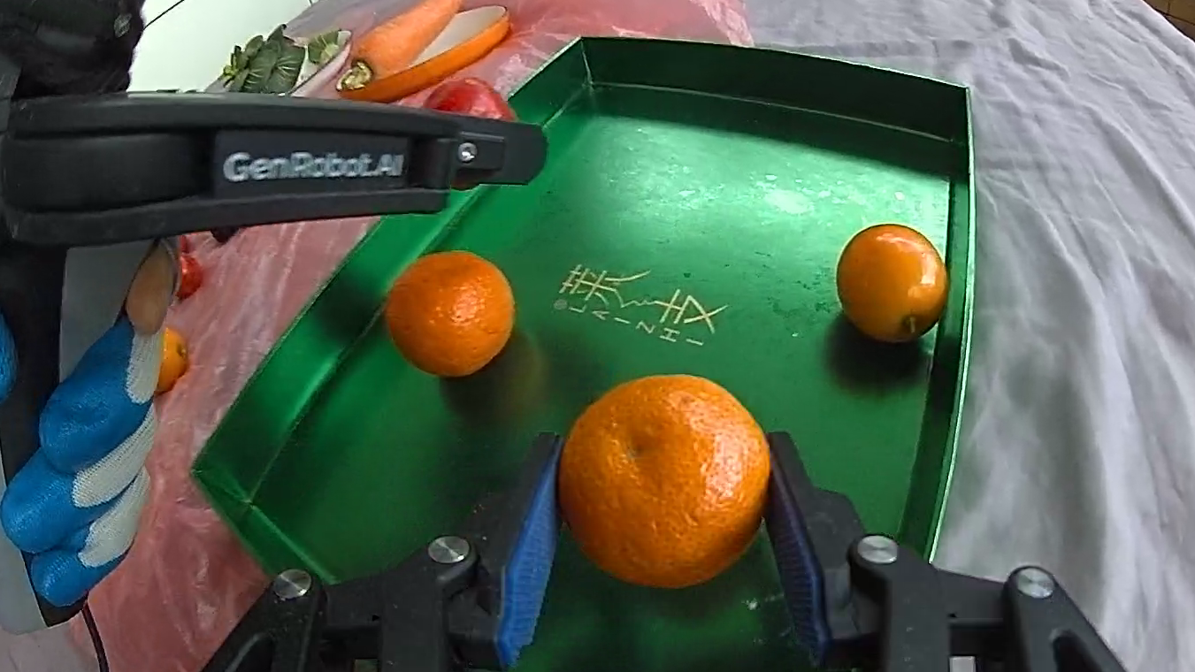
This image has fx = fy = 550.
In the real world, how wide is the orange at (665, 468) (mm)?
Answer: About 40 millimeters
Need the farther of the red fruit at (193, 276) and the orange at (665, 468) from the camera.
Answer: The red fruit
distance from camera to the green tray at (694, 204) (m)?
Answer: About 0.230 meters
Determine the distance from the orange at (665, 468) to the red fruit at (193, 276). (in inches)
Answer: About 14.6 inches
